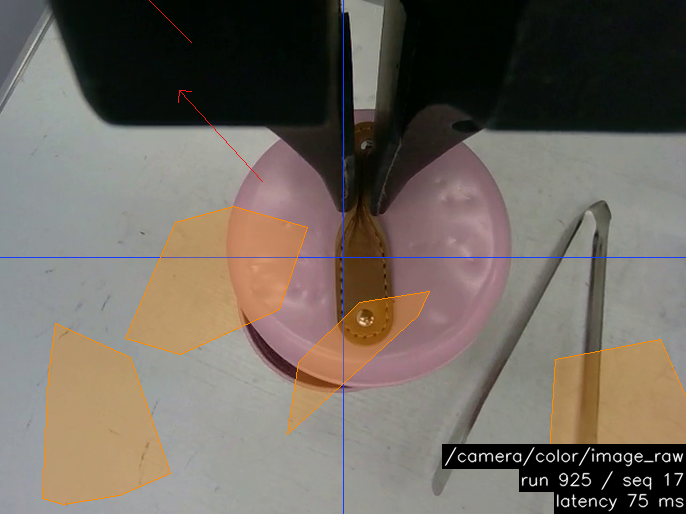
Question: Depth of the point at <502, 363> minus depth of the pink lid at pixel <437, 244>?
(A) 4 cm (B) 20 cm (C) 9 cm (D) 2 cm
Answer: B

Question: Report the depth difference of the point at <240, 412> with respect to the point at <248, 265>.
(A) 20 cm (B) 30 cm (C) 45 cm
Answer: A

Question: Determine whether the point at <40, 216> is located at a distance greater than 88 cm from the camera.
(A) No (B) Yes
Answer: A

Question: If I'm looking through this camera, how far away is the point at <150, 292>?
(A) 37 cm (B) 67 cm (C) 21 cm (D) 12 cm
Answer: A

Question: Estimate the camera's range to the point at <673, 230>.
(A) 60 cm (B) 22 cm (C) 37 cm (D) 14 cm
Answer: C

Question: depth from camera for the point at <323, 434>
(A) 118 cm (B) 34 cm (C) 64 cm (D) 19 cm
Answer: B

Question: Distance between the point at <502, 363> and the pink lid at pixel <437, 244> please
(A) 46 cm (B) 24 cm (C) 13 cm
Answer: B

